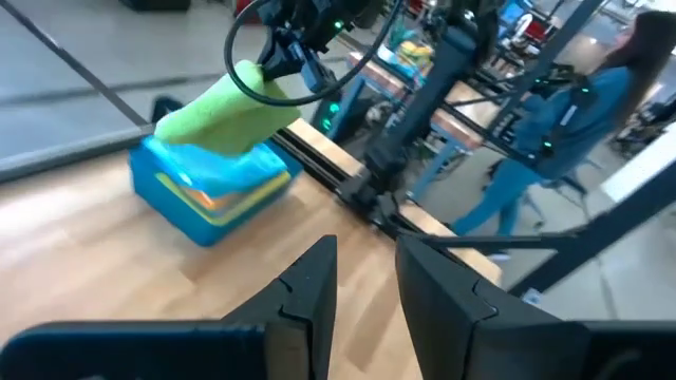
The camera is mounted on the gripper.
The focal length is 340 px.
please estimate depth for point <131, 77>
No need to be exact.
About 221 centimeters from the camera.
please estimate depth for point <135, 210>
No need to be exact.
About 52 centimeters from the camera.
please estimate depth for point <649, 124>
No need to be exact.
About 430 centimeters from the camera.
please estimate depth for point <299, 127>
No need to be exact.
About 92 centimeters from the camera.
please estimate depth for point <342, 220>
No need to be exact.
About 73 centimeters from the camera.
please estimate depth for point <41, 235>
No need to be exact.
About 44 centimeters from the camera.
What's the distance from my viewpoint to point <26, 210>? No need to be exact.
Approximately 45 centimeters.
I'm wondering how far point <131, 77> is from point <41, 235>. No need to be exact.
219 centimeters
